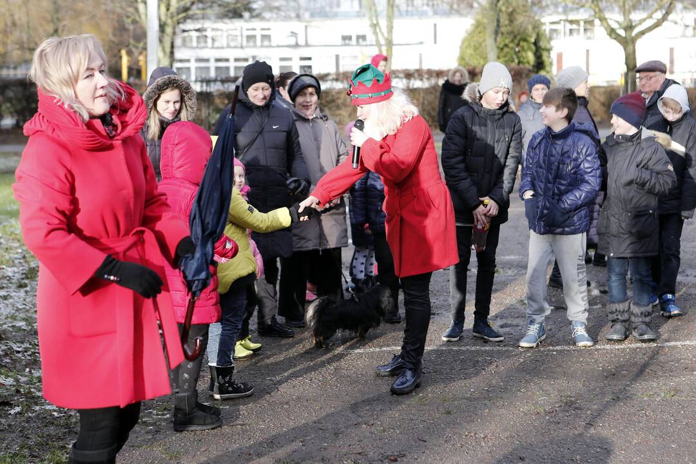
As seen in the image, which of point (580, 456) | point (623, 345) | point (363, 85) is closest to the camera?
point (580, 456)

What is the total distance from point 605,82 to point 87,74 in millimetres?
55973

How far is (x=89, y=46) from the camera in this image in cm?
338

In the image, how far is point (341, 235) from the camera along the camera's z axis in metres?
7.78

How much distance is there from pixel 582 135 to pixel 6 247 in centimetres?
748

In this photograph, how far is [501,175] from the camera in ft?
22.8

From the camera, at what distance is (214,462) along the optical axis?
4.65 metres

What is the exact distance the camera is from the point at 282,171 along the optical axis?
7.32 meters

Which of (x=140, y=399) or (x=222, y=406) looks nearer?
(x=140, y=399)

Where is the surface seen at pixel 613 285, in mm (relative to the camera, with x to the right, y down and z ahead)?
(2135, 432, 7035)

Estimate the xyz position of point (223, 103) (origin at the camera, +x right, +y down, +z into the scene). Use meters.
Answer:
(-4.59, -4.76, 32.41)

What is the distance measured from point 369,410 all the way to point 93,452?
2321 millimetres

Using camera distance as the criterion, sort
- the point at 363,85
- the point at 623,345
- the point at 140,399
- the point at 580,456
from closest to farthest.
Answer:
the point at 140,399 → the point at 580,456 → the point at 363,85 → the point at 623,345

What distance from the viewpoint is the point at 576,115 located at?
28.7 feet

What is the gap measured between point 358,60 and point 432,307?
50944 mm

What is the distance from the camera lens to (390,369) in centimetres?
614

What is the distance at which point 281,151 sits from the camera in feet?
23.9

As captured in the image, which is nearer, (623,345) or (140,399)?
(140,399)

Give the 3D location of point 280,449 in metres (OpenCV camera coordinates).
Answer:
(-0.37, 1.19, 4.81)

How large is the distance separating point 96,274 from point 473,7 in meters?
39.8

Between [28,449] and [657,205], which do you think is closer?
[28,449]

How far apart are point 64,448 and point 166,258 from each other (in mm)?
1729

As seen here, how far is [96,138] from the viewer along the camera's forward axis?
10.8ft
